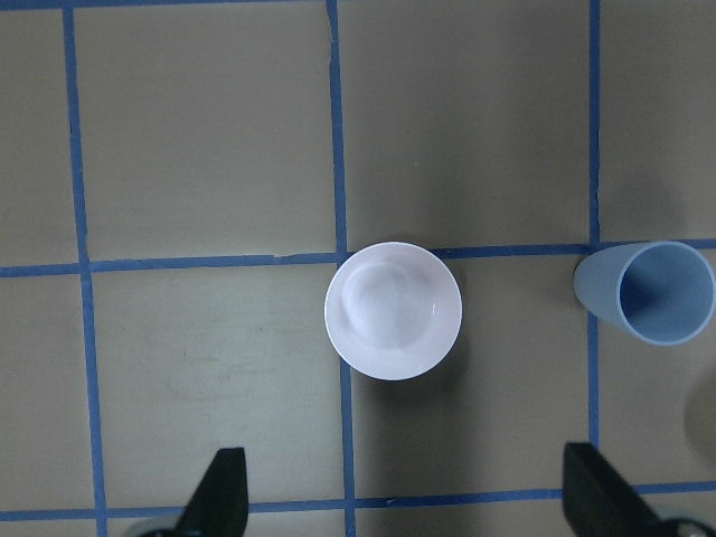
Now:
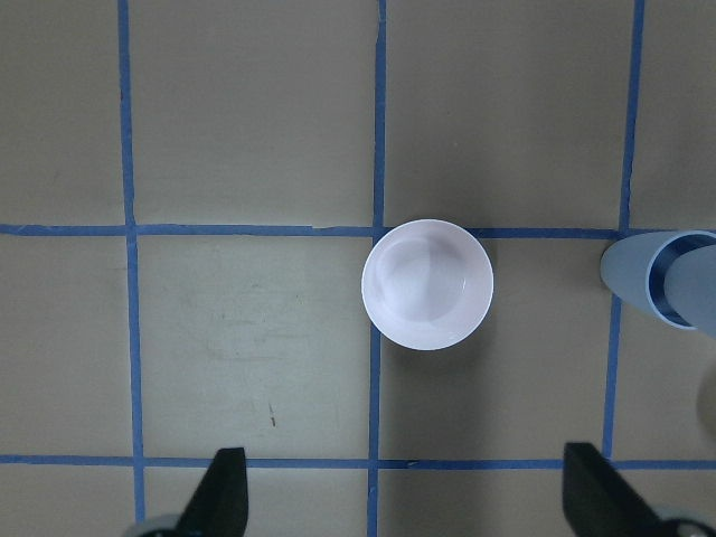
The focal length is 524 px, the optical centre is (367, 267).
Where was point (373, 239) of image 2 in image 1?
[336, 266]
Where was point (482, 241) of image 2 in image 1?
[449, 262]
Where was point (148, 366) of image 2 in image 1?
[107, 410]
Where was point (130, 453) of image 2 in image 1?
[91, 505]
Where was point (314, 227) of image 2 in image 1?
[276, 256]
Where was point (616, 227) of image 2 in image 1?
[587, 241]
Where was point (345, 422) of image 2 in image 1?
[317, 460]
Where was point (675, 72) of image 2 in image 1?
[634, 82]
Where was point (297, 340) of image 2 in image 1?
[262, 375]
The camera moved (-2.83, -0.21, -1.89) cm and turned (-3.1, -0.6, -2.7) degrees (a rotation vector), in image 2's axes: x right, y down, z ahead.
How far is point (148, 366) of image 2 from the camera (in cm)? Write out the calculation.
Match in image 1: (107, 410)
Lens distortion: small
Corrected for the turn = (107, 410) rotated by (3.1, 0.6, 2.7) degrees = (111, 367)
Disparity in x = 111 − 148 = -37 px
Pixels from centre = 111 − 367 = -256 px
Depth = (focal length × move right − pixels from centre × move ahead) / disparity = (524 × (-2.83) − (-256) × (-1.89)) / (-37) = (-1482.92 − 483.84) / (-37) = -1966.76 / (-37) = 53.2 cm
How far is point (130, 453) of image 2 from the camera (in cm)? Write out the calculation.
Match in image 1: (91, 505)
Lens distortion: small
Corrected for the turn = (91, 505) rotated by (3.1, 0.6, 2.7) degrees = (94, 458)
Disparity in x = 94 − 130 = -36 px
Pixels from centre = 94 − 367 = -273 px
Depth = (focal length × move right − pixels from centre × move ahead) / disparity = (524 × (-2.83) − (-273) × (-1.89)) / (-36) = (-1482.92 − 515.97) / (-36) = -1998.89 / (-36) = 55.5 cm
